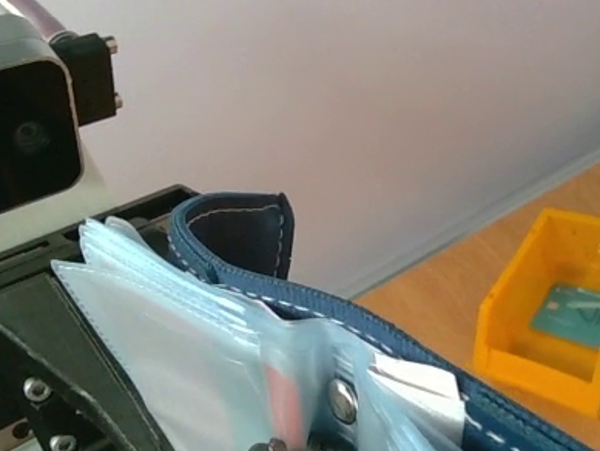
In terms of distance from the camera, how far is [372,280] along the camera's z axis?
806 mm

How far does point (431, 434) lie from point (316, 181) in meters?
0.654

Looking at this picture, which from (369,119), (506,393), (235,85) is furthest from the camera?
(369,119)

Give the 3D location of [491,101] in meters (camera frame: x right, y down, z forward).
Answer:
(0.232, -0.150, 0.746)

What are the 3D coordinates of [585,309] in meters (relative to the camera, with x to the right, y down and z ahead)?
(0.288, 0.085, 0.609)

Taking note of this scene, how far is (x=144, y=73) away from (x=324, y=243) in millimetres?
308

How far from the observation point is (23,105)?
14.5 centimetres

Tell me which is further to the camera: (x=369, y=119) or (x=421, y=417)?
(x=369, y=119)

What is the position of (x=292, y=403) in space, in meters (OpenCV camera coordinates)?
(-0.001, 0.028, 0.092)

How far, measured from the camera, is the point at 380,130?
720 mm

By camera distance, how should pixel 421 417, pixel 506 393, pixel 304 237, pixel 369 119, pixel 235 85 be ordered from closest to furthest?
pixel 421 417 → pixel 506 393 → pixel 235 85 → pixel 369 119 → pixel 304 237

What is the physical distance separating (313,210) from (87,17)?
0.331 meters

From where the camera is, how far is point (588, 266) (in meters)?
0.627

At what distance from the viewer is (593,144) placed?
0.832 meters

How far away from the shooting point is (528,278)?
1.995ft

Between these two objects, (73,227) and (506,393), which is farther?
(506,393)

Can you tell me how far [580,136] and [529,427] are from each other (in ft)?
2.741

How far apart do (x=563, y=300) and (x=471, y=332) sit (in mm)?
99

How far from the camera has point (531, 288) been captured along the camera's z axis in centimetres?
61.6

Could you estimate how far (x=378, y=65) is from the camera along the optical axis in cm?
67.6

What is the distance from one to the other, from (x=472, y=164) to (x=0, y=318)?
709mm

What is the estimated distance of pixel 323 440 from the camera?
0.093m
